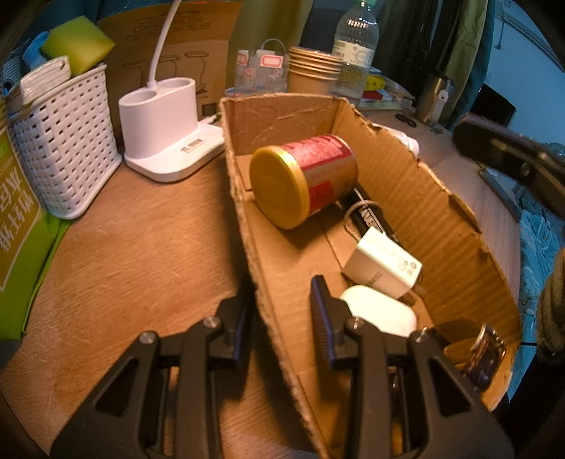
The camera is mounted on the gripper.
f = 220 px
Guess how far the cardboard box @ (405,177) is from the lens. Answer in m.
It's about 0.141 m away.
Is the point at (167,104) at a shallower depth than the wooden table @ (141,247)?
no
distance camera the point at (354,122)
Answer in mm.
The camera is 181 mm from the point at (354,122).
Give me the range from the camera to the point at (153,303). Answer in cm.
The point at (153,303) sits about 10.9 cm away.
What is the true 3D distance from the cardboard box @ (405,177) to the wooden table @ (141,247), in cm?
Straight line: 20.0 cm.
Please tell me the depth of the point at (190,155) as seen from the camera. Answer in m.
I'd say 0.183 m.
